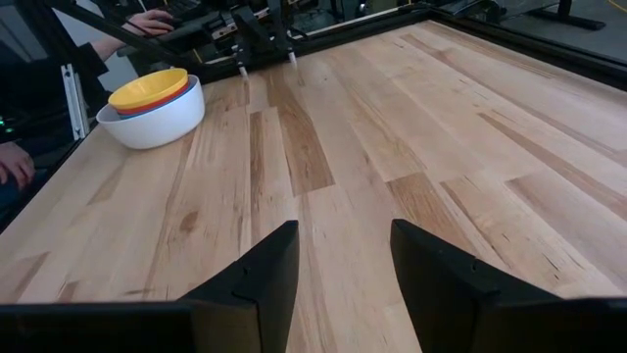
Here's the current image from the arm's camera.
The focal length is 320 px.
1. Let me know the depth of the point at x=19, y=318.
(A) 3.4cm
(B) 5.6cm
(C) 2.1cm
A
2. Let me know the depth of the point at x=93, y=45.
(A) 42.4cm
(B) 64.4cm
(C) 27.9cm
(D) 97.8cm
B
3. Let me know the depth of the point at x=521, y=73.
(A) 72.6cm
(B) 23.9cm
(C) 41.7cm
C
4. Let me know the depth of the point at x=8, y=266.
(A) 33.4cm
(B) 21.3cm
A
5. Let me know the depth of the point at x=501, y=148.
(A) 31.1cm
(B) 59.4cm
A
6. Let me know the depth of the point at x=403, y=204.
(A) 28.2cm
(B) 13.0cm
A
